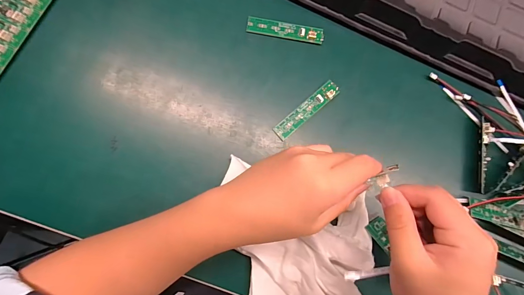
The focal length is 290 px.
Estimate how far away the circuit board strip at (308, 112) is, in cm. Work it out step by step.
Edge pixels: (277, 135), (336, 84)
Physical size: about 8.2 cm
Apparent size = sqrt((336 - 277)^2 + (135 - 84)^2) = 78 px
Depth = focal length * physical size / apparent size = 290 * 8.2 / 78 = 30.5 cm
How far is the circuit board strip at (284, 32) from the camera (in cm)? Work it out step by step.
Edge pixels: (246, 23), (324, 37)
Physical size: about 8.5 cm
Apparent size = sqrt((324 - 246)^2 + (37 - 23)^2) = 79 px
Depth = focal length * physical size / apparent size = 290 * 8.5 / 79 = 31.2 cm
